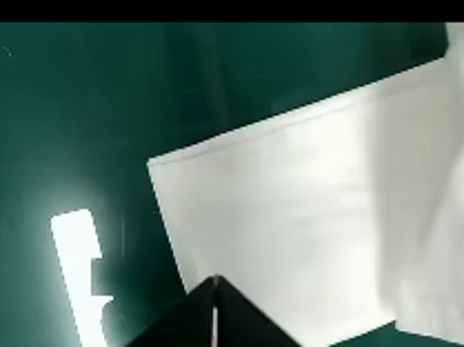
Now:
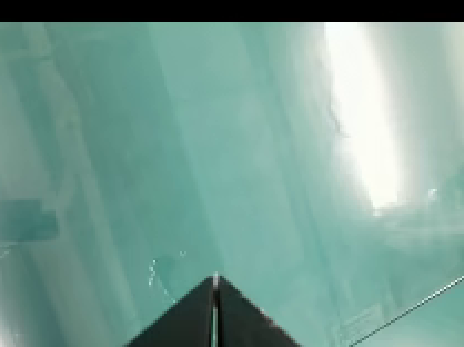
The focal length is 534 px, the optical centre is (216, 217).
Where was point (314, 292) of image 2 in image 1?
out of view
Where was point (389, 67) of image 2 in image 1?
out of view
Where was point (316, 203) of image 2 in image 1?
out of view
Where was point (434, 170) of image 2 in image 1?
out of view
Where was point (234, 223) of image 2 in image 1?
out of view
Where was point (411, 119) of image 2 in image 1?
out of view
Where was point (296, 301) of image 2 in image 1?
out of view
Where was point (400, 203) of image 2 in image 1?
out of view
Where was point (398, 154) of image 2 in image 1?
out of view
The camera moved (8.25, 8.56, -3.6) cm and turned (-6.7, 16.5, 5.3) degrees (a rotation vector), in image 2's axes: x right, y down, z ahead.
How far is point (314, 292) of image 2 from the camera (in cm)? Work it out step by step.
Same point in image 1: out of view, so can't triangulate
Depth by eye ≈ 52.4 cm
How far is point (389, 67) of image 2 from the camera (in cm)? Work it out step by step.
Same point in image 1: out of view, so can't triangulate
Depth by eye ≈ 57.1 cm
